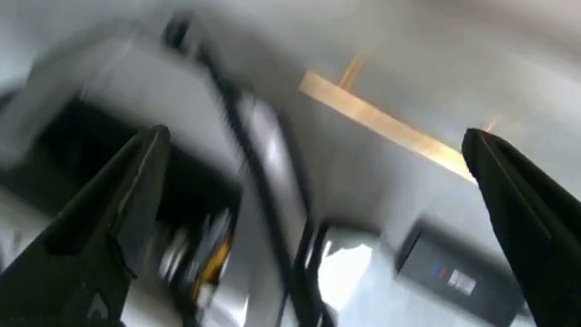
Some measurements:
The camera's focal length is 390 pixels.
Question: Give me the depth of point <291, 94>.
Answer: roughly 77cm

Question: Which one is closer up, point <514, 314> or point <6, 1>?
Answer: point <514, 314>

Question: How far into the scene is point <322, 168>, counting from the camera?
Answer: roughly 78cm

